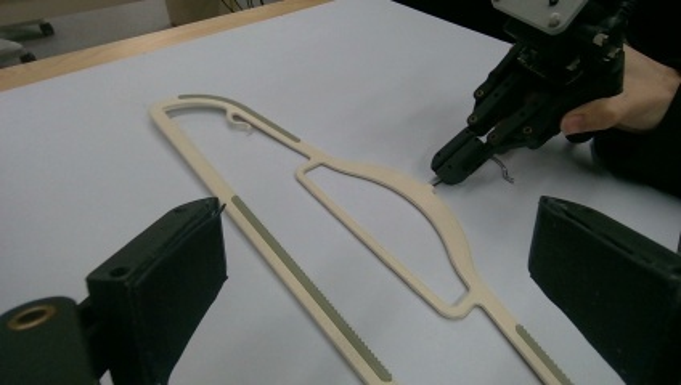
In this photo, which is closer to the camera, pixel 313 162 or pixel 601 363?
pixel 601 363

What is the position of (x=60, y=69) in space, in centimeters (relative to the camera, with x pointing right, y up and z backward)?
(-30.7, 13.4, -37.8)

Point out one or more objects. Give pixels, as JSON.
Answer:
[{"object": "cream hanger", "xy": [378, 199]}]

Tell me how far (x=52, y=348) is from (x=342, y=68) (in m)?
0.39

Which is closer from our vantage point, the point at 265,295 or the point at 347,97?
the point at 265,295

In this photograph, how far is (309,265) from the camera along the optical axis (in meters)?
0.21

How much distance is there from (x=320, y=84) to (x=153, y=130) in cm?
16.6

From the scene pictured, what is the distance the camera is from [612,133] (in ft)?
0.93

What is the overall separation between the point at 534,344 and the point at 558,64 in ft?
0.56

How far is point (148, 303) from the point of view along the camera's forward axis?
0.06 m

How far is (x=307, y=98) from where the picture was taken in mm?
344

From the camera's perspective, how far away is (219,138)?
0.945 ft

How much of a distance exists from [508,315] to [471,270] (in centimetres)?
3.2

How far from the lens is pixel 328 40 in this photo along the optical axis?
44.3cm

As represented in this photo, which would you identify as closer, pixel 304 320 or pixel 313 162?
pixel 304 320

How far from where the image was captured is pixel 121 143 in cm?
27.4

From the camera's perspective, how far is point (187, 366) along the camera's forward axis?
6.51 inches

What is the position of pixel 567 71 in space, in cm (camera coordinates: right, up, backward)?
(14.6, 7.8, -22.3)
